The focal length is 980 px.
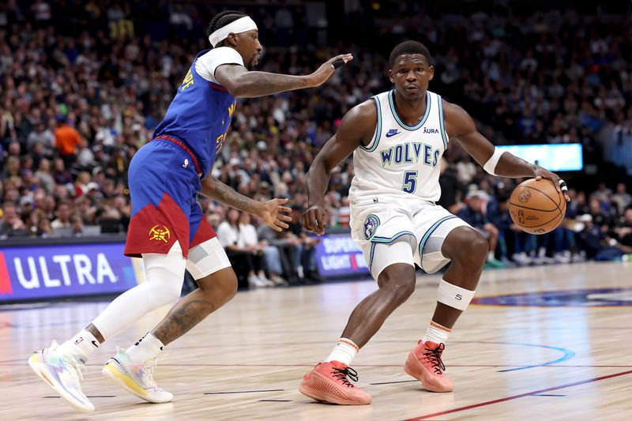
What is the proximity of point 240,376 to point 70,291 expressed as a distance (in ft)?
27.1

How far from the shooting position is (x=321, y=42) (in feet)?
95.8

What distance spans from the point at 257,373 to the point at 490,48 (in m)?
26.3

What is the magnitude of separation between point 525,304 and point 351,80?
1676 cm

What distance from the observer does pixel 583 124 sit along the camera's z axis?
94.5ft

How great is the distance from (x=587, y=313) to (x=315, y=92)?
1674cm

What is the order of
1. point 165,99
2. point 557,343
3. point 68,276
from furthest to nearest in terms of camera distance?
point 165,99 > point 68,276 > point 557,343

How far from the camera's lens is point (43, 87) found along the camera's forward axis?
736 inches

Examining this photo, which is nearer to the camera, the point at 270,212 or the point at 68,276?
the point at 270,212

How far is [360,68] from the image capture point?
92.5ft

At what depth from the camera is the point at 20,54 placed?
19625 millimetres

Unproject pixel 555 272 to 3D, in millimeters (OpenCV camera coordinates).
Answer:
(4378, 1140, 17891)

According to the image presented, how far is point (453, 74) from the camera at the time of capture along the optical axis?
2988 centimetres

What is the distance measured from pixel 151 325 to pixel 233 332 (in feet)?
4.09

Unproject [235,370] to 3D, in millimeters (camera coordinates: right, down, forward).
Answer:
(-532, 1054, 6441)

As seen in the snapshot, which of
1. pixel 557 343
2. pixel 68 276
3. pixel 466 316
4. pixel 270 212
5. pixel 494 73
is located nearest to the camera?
pixel 270 212

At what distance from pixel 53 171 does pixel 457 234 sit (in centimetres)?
1224

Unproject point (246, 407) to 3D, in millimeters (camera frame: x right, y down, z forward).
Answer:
(-349, 987, 4895)

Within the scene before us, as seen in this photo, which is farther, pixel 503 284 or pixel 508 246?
pixel 508 246

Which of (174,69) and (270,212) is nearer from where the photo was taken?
(270,212)

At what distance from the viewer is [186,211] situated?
5.20 meters

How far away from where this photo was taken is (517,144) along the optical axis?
87.0 feet

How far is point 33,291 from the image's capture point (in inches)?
534
